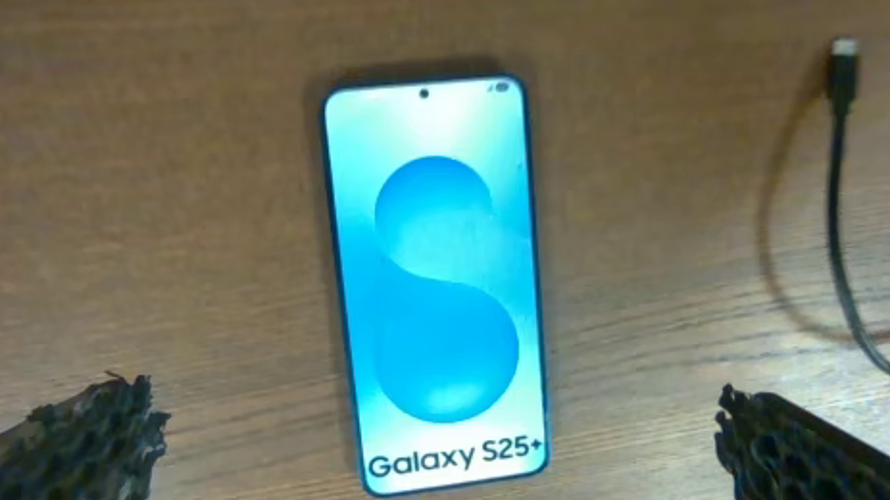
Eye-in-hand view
| the phone real-world length | 15.7 cm |
| width (the phone) | 7.4 cm |
| camera depth of the phone | 23.0 cm |
